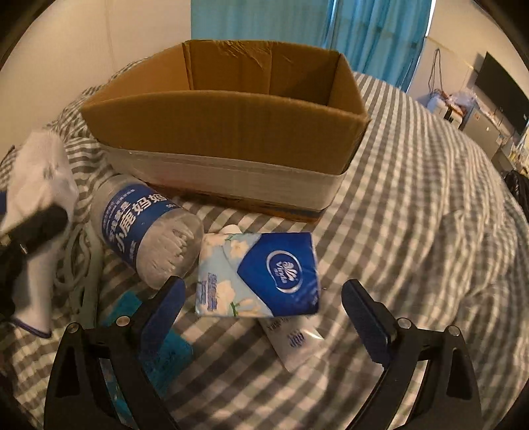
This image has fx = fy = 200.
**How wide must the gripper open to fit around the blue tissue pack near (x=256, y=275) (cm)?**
approx. 7.0 cm

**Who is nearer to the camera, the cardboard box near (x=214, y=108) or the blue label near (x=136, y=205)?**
the cardboard box

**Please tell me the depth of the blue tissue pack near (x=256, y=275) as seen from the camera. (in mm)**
approx. 113 mm

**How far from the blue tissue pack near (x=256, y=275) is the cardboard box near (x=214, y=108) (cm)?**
approx. 9.5 cm

